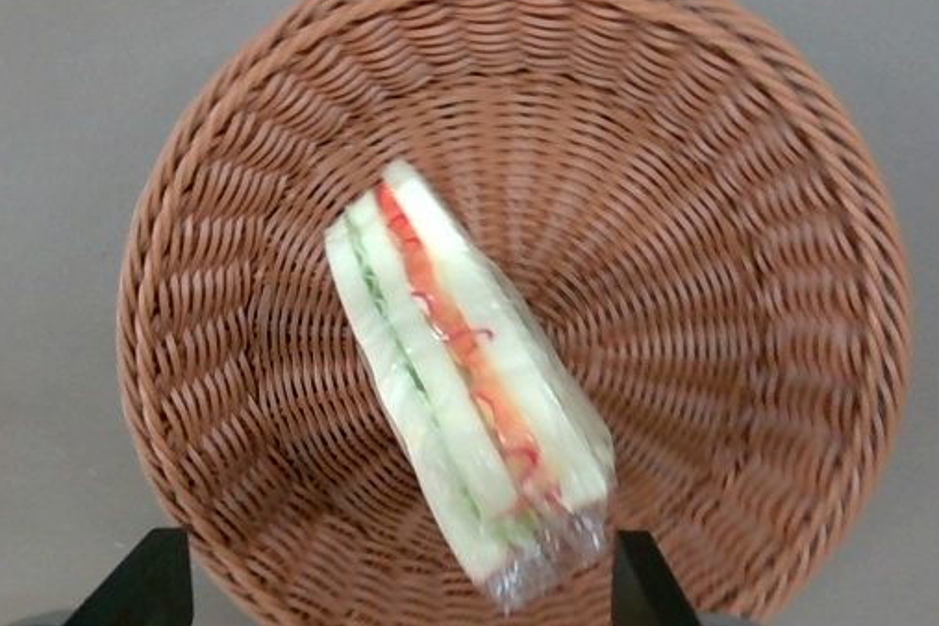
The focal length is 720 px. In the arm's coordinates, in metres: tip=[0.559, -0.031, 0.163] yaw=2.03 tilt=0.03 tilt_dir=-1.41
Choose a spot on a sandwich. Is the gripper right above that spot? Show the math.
Sandwich: at (465, 388)
Where the gripper would land: (423, 459)
Error right in the image: about 0.013 m
Error up in the image: about 0.019 m
Image right, in the arm's axes = (cos(yaw), sin(yaw)) = (cos(2.03), sin(2.03)) = (-0.443, 0.896)
Image up, in the arm's axes = (-sin(yaw), cos(yaw)) = (-0.896, -0.443)
Move = error right * image right + error up * image up = 0.013 * (-0.443, 0.896) + 0.019 * (-0.896, -0.443) = (-0.023, 0.003) m
New position = tip + move = (0.559, -0.031) + (-0.023, 0.003) = (0.536, -0.028) m
Distance to move = sqrt((-0.023)^2 + 0.003^2) = 0.023 m
Lined up (within 0.02 m)? 0.023 >= 0.02, so no
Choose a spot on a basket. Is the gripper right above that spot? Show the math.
Basket: at (734, 226)
Where the gripper would land: (423, 459)
Error right in the image: about 0.123 m
Error up in the image: about 0.064 m
Image right, in the arm's axes = (cos(yaw), sin(yaw)) = (cos(2.03), sin(2.03)) = (-0.443, 0.896)
Image up, in the arm's axes = (-sin(yaw), cos(yaw)) = (-0.896, -0.443)
Move = error right * image right + error up * image up = 0.123 * (-0.443, 0.896) + 0.064 * (-0.896, -0.443) = (-0.112, 0.082) m
New position = tip + move = (0.559, -0.031) + (-0.112, 0.082) = (0.447, 0.051) m
Distance to move = sqrt((-0.112)^2 + 0.082^2) = 0.139 m
Lined up (within 0.02 m)? 0.139 >= 0.02, so no
